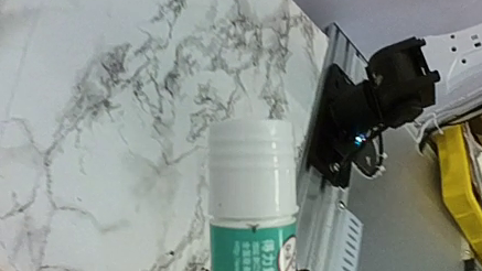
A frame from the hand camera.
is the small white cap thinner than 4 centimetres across Yes.
